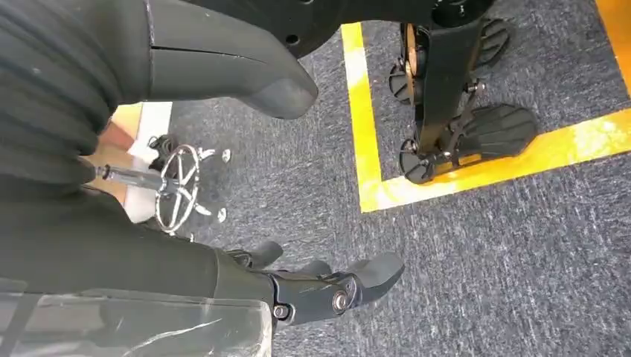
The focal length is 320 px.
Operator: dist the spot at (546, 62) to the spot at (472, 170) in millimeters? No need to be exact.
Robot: 214 mm
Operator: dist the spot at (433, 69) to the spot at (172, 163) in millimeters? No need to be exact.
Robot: 1254 mm
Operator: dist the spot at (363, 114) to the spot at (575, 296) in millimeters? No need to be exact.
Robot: 524 mm
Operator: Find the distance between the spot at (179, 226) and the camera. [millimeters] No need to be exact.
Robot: 1229 mm
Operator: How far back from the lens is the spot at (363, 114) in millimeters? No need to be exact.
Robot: 776 mm
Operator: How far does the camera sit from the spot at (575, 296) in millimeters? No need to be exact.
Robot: 453 mm
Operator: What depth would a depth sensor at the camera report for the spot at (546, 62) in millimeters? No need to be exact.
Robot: 538 mm
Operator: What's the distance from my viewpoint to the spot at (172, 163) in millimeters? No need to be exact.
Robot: 1358 mm
